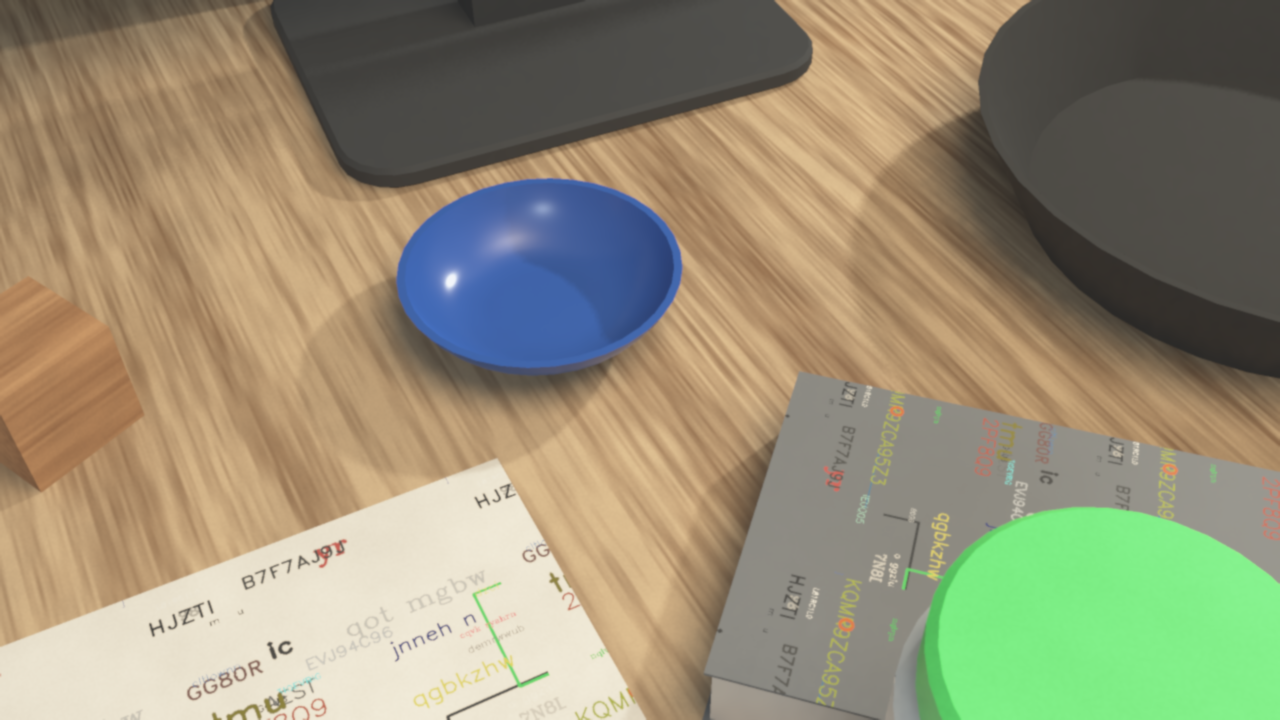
The depth of the bowl located at (539, 275) is 50.1 centimetres.
Measured from the camera, pixel (1056, 380) is 46.6 centimetres away.
In camera coordinates, pixel (361, 540) has a depth of 42.0 centimetres.
Seen from the camera, pixel (485, 84) lies at a depth of 58.1 centimetres.
Pixel (343, 693) lies at a distance from the bowl located at (539, 275) of about 18.1 centimetres.
From the viewpoint of this photo, pixel (1249, 91) is 58.1 centimetres away.
